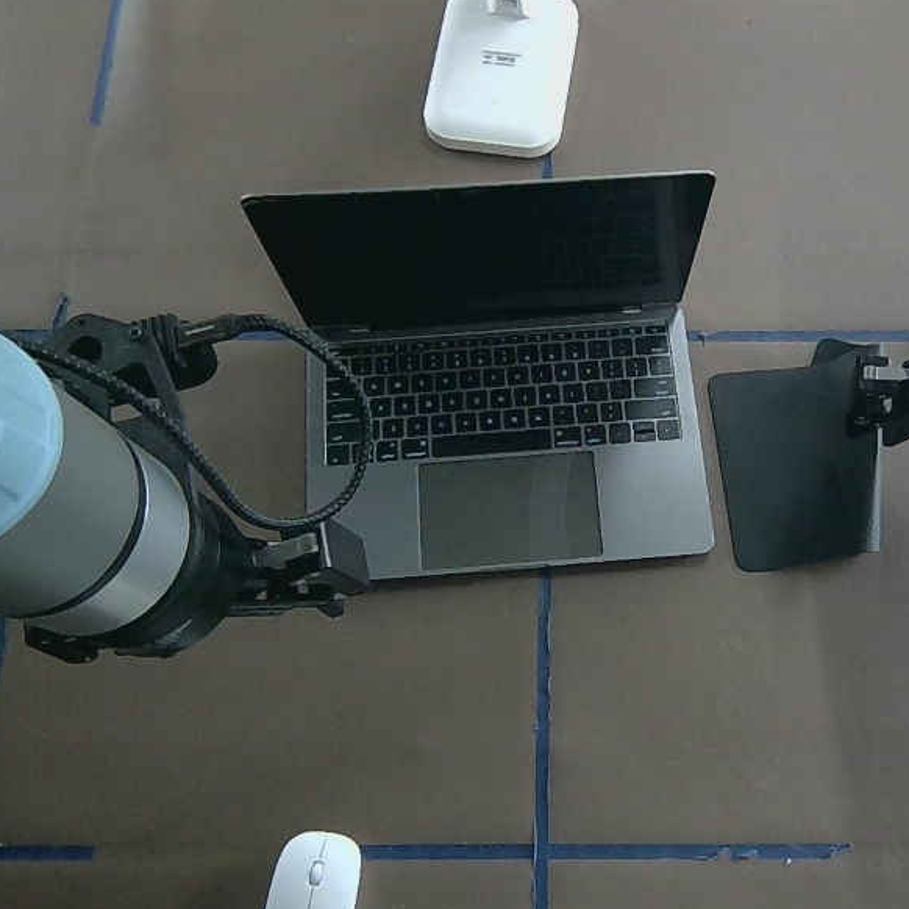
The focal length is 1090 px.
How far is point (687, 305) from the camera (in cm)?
90.3
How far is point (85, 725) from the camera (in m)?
0.79
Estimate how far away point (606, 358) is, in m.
0.89
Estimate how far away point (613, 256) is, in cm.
90.2
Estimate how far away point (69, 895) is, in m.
0.74
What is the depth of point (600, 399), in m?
0.86
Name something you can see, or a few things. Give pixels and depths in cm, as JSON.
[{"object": "grey laptop", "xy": [539, 339], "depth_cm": 88.9}, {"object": "white computer mouse", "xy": [313, 895], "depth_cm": 71.8}]
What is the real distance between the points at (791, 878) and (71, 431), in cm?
59.8
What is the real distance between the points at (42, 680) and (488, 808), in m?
0.34
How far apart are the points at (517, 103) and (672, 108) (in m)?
0.14
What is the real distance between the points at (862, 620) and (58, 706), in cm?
59.3
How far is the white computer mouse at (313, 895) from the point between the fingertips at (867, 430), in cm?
51.2
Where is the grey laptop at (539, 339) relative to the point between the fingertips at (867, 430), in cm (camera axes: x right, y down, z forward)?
-25.0, -7.6, 6.4
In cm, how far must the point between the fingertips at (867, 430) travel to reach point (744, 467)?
9.8
